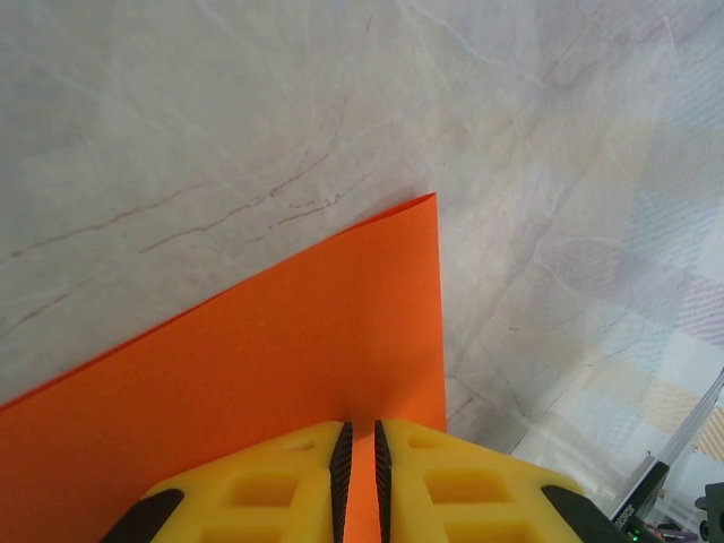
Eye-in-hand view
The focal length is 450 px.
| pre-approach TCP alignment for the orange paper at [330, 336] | left 1 centimeter; up 3 centimeters |
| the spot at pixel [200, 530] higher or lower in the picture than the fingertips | lower |
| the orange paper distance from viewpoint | 8 centimeters |
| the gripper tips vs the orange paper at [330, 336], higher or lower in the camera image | lower |
